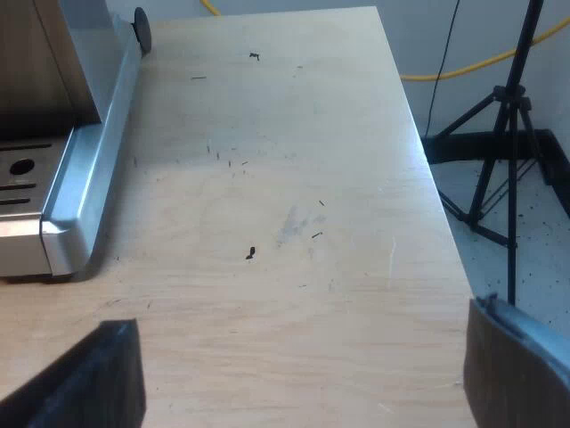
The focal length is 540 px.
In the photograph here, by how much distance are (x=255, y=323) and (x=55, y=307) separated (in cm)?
14.9

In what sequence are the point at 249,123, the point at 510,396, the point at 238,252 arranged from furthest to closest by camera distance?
the point at 249,123
the point at 238,252
the point at 510,396

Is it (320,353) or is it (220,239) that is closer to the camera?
(320,353)

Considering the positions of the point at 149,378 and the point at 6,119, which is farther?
the point at 6,119

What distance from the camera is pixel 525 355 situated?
87mm

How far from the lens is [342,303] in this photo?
0.394 m

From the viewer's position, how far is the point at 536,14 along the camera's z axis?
96.8cm

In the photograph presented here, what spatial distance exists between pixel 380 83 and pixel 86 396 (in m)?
0.547

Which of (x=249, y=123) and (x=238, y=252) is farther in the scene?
(x=249, y=123)

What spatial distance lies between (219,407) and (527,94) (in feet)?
4.296

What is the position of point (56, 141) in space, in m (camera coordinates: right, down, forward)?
(-0.192, -0.067, 0.445)

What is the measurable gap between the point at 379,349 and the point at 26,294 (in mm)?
264

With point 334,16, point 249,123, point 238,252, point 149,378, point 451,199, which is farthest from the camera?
point 451,199

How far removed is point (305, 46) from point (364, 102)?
12.9cm

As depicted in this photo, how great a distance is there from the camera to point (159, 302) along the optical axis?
1.316 ft

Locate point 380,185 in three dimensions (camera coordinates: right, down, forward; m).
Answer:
(0.077, -0.033, 0.476)

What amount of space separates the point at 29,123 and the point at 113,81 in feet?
0.280

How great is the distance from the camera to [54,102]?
449 mm

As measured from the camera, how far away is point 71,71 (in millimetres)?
434

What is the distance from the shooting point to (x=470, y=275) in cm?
133.1

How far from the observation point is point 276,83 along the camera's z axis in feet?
1.942

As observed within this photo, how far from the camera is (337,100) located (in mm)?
566

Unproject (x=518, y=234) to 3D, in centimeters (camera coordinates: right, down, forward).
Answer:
(58.5, 2.7, 142.2)
